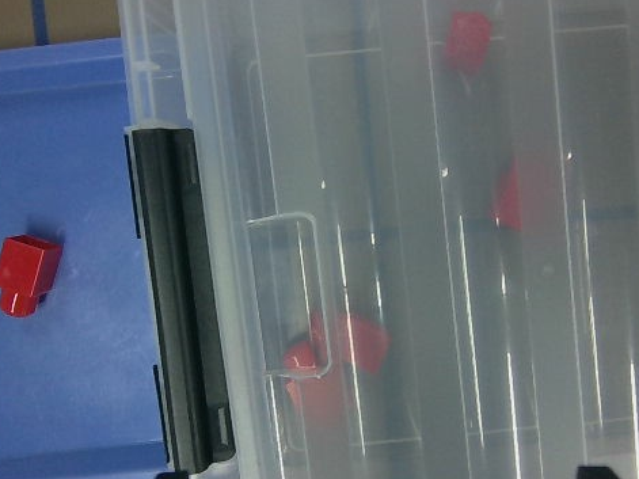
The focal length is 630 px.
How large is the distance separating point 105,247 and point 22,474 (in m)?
0.191

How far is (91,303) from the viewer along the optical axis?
0.494 m

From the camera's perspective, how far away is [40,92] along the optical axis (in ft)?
1.575

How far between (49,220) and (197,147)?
24.9cm

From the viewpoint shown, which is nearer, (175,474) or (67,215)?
(175,474)

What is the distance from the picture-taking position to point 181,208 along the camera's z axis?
0.962ft

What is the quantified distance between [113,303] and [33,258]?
6.7cm

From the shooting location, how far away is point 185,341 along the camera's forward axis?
0.291 metres

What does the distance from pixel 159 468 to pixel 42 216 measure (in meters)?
0.215

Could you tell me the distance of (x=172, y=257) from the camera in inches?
11.37

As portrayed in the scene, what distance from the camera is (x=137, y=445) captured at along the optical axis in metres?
0.501

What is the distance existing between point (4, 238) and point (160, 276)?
10.45 inches

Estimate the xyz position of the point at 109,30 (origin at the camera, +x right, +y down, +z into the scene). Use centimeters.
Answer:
(-15.8, -15.7, 47.9)

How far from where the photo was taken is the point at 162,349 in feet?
0.959

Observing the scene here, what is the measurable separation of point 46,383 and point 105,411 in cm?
5.1

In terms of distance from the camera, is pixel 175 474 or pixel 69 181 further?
pixel 69 181

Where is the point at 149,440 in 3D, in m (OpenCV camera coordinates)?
(-0.136, 0.161, 0.502)

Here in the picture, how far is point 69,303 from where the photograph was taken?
1.622ft

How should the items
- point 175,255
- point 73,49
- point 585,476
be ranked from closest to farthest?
point 585,476, point 175,255, point 73,49

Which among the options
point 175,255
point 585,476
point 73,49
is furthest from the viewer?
point 73,49

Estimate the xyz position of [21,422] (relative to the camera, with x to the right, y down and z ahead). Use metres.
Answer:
(-0.239, 0.147, 0.503)

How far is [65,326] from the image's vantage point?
496mm

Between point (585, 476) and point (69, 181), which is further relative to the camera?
point (69, 181)
